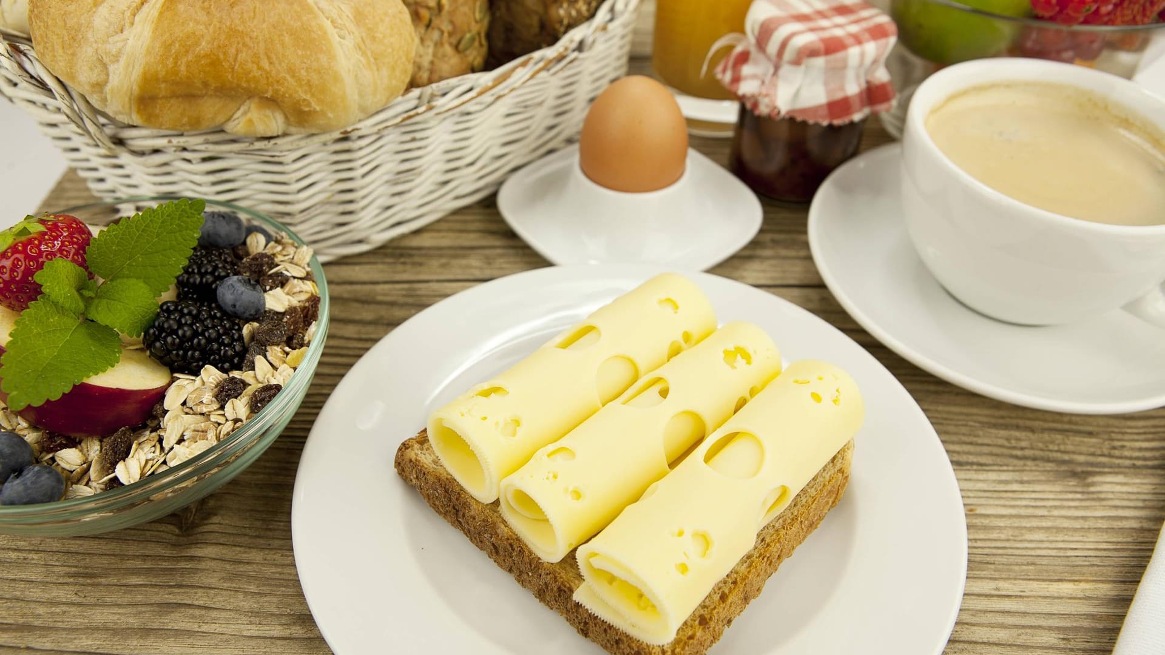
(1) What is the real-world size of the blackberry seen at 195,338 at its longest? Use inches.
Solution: 1.2 in or so.
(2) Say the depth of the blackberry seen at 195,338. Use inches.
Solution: Estimated at 12.5 in.
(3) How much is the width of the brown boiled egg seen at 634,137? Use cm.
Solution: That'd be about 4.2 cm.
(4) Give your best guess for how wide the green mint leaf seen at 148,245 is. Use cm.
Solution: I'd put it at 2.4 cm.
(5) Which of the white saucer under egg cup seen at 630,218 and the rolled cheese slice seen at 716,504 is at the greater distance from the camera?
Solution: I think the white saucer under egg cup.
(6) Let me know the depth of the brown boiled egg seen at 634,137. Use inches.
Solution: Close to 16.4 in.
